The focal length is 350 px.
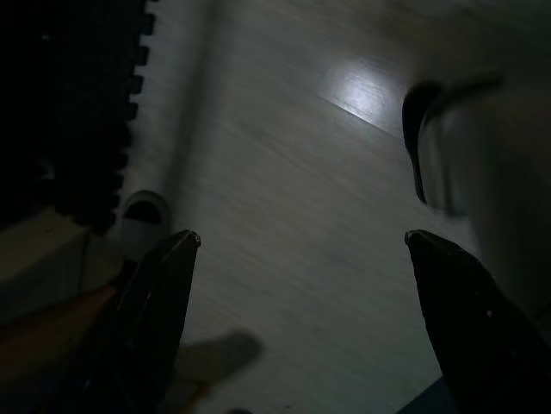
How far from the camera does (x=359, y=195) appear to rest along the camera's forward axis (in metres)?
0.59

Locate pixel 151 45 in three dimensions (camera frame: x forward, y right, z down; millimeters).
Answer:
(581, -211, -269)

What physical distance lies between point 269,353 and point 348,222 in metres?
0.35

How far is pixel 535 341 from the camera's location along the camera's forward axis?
0.211 ft

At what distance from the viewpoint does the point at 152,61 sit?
58.9cm

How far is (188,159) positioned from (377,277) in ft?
1.31

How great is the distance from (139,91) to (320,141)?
0.32m

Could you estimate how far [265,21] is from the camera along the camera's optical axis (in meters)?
0.53

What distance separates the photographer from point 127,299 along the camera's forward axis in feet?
0.24

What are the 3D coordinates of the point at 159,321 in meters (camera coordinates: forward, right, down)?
(0.076, -0.026, 0.025)

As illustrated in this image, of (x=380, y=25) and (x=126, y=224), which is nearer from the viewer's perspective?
(x=380, y=25)

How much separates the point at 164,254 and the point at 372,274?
58.6 cm

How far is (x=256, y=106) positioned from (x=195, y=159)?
5.71 inches

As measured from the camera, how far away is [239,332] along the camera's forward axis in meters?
0.74

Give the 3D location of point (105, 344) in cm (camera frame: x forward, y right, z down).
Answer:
(6.5, -3.2, 2.6)

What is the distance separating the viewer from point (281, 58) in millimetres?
547

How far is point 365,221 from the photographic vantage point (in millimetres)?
599

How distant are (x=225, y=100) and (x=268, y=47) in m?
0.11

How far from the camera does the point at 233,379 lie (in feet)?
2.63
